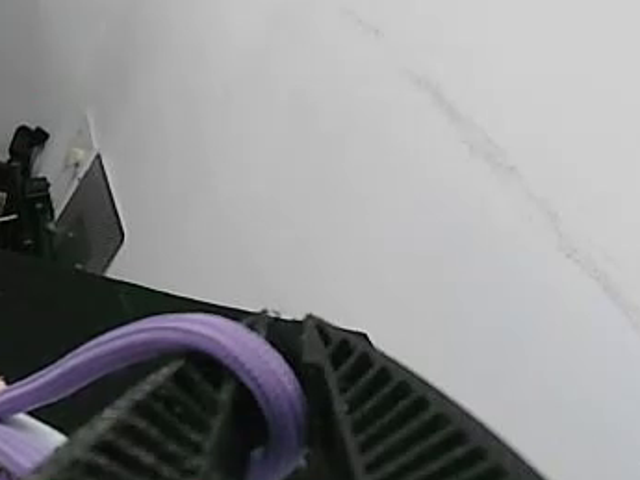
Distance from camera to pixel (51, 104): does it exceed 330 centimeters? Answer: No
What distance separates pixel (488, 13) from the camera (cm)? Just the number. Answer: 85.1
Tell me by how much pixel (483, 366) is farther from the camera than pixel (17, 349). I need it in cm. Just the number. Answer: 19.1
